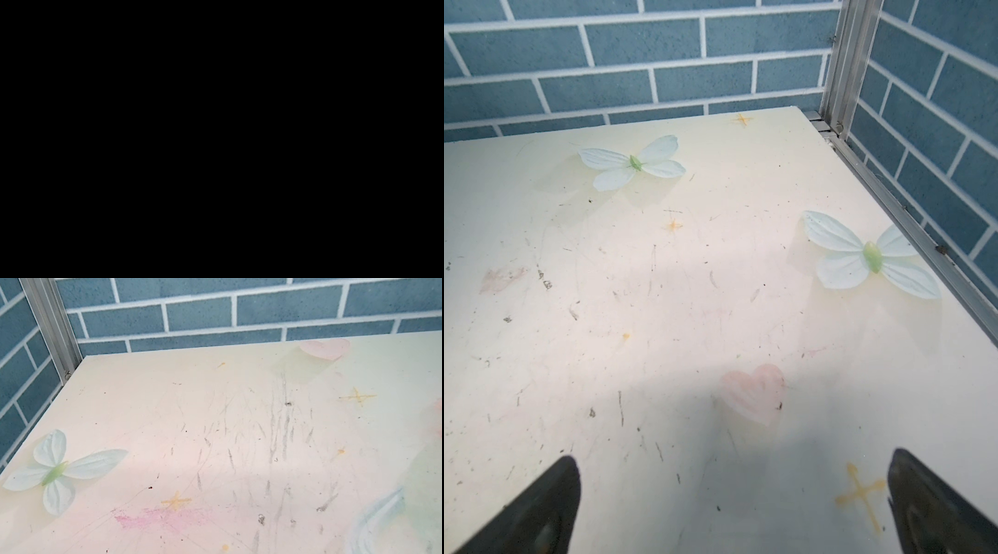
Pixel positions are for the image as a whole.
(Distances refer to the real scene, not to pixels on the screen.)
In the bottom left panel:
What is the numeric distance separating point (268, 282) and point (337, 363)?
0.402 ft

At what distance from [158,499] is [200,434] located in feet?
0.255

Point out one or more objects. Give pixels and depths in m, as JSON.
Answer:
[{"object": "bare table", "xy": [211, 474], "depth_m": 0.250}]

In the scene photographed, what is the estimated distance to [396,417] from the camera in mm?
292

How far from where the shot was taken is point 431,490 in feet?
0.759

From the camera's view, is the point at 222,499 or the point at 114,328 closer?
the point at 222,499

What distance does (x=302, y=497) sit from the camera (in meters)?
0.228

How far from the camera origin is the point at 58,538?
8.16 inches

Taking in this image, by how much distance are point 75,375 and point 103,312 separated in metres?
0.095

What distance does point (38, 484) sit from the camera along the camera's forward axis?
25.2 centimetres

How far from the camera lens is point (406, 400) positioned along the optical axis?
0.310 metres

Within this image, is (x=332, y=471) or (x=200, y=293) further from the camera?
(x=200, y=293)

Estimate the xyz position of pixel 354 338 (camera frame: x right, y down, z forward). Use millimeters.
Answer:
(142, -74, 402)

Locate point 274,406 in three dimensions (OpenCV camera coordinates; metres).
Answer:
(0.047, -0.006, 0.316)

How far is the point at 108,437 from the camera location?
29.7 cm

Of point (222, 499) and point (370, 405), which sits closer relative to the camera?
point (222, 499)

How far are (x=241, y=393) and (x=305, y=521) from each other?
15.3cm

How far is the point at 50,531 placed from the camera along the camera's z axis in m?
0.213
